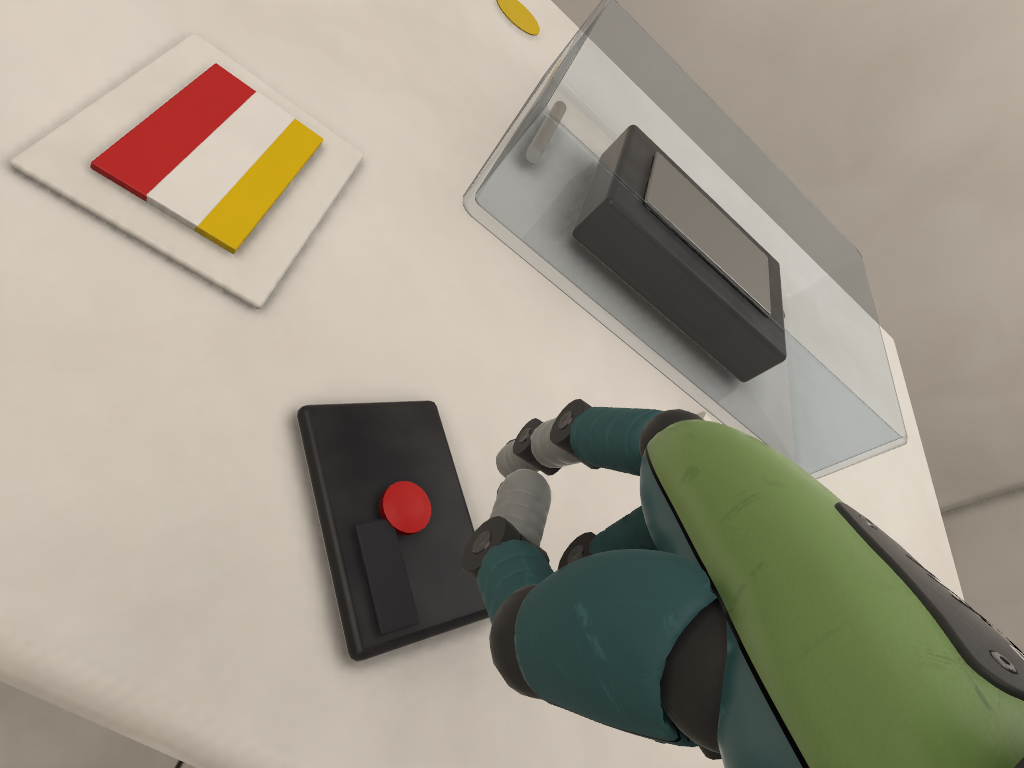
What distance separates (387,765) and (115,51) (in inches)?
15.29

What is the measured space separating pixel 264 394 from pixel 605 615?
242mm

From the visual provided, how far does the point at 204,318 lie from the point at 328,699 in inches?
7.15

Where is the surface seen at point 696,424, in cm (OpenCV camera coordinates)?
(3.9, 0.9, 13.1)

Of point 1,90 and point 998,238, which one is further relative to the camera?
point 998,238

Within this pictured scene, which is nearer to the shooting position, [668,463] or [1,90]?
[668,463]

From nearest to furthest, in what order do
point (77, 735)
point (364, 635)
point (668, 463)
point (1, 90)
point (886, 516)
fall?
1. point (668, 463)
2. point (364, 635)
3. point (1, 90)
4. point (886, 516)
5. point (77, 735)

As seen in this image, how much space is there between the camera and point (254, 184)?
0.341 m

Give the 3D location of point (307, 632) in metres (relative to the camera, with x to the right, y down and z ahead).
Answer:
(-0.085, 0.104, 0.258)

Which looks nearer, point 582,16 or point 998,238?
point 582,16

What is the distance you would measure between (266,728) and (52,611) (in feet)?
0.282

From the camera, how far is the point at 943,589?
90 millimetres

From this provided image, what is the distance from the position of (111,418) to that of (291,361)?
0.085 m

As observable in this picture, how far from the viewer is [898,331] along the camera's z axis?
1522 mm

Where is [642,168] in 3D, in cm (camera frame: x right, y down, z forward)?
(11.7, -19.3, 55.2)

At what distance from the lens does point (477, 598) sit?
30.2cm

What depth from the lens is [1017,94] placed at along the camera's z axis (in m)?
1.135

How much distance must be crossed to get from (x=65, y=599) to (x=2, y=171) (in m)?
0.191

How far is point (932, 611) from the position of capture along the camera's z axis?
3.12 inches

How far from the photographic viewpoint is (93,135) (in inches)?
11.89

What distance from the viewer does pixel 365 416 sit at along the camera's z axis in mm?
313

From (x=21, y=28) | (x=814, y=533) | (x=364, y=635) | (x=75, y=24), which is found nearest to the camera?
(x=814, y=533)

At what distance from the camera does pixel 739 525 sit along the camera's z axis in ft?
0.321
